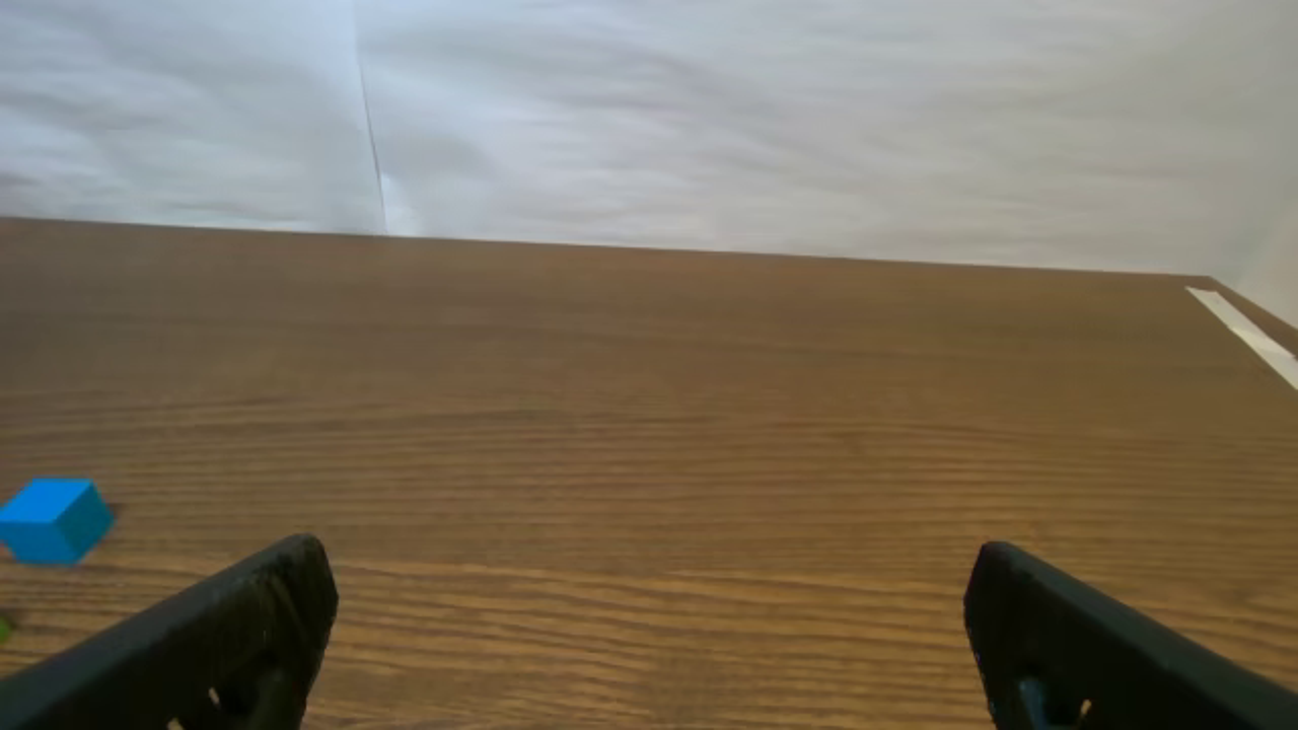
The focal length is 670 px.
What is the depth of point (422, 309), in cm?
51.9
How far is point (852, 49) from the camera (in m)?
0.545
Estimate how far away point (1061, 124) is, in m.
0.580
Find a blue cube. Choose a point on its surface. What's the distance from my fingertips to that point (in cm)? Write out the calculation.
Where the fingertips would meet: at (647, 576), depth ≈ 9.9 cm
Blue cube: at (49, 520), depth ≈ 28.8 cm
Forward = object depth - fingertip depth = 28.8 - 9.9 = 18.9 cm
Right of the fingertips ≈ -26.1 cm
Down from the fingertips ≈ 3.4 cm
Distance = √(forward² + right² + down²) = √(18.9² + (-26.1)² + 3.4²) = 32.4 cm
